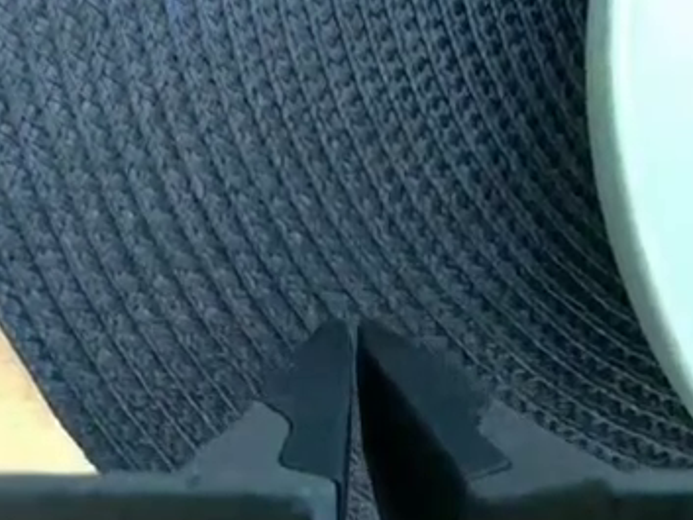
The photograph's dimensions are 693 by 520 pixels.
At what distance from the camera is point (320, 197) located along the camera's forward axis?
120 millimetres

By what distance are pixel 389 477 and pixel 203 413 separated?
47 mm

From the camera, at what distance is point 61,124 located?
0.110 metres

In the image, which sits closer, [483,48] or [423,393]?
[423,393]

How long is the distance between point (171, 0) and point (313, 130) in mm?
35

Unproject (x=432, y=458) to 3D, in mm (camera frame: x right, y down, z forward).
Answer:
(9, 21, 67)

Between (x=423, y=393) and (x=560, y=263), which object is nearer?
(x=423, y=393)

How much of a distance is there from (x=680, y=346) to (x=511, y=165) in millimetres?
44

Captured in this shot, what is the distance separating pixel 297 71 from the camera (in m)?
0.117

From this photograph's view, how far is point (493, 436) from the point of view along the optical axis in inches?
2.65

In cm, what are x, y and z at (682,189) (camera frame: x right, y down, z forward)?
(6.3, -1.3, 12.3)

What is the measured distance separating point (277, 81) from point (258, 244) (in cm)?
3.0

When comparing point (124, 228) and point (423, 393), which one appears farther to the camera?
point (124, 228)

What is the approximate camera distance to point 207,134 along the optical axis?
0.377ft

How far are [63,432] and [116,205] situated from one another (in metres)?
0.043

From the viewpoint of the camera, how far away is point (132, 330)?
4.51 inches

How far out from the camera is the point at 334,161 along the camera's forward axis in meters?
0.120

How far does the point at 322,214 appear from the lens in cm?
12.1

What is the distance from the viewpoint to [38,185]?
10.9 cm

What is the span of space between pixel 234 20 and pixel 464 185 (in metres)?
0.054

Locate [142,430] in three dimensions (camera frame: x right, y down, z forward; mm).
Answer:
(-38, 32, 116)
